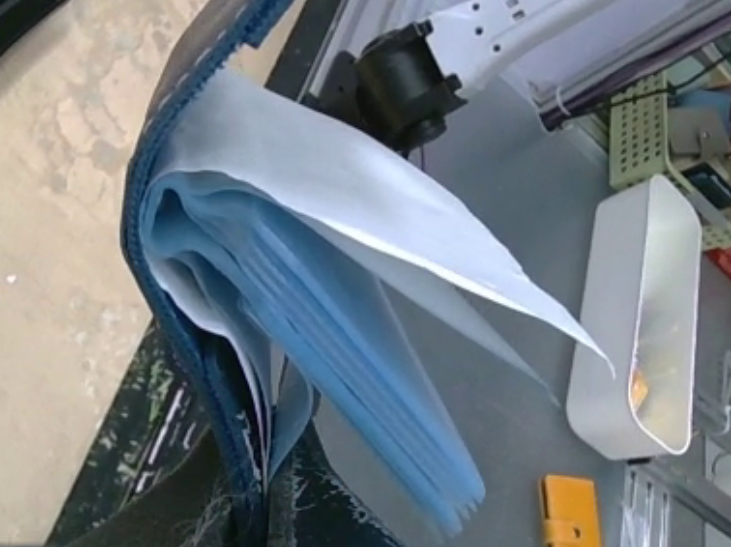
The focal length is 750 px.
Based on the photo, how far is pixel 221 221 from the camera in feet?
0.284

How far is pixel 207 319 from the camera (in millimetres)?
84

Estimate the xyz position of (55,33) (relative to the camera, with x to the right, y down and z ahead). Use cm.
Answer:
(-23.5, -18.1, 55.6)

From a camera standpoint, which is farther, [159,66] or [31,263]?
[159,66]

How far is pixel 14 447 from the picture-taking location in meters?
0.446

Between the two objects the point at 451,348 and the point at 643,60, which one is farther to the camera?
the point at 643,60

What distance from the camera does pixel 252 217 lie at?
0.086m

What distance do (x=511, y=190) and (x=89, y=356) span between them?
531mm

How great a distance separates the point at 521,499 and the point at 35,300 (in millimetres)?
475

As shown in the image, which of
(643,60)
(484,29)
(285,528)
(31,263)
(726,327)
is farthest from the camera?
(726,327)

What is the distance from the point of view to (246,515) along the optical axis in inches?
3.73

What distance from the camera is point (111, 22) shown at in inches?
23.36

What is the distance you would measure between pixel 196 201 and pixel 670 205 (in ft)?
3.027

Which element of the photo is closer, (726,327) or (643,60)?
(643,60)

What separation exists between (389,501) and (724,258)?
2905 millimetres

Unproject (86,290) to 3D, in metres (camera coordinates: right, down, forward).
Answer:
(-0.194, 0.012, 0.509)

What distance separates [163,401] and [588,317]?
508 millimetres

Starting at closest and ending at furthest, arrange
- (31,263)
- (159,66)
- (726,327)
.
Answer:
(31,263)
(159,66)
(726,327)

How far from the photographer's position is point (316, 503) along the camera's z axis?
0.093m

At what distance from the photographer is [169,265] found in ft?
0.278

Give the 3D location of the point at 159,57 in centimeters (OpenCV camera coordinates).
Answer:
(-17.0, -17.8, 61.3)

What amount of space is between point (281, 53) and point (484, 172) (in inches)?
10.53

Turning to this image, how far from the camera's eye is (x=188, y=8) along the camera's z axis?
0.651 metres
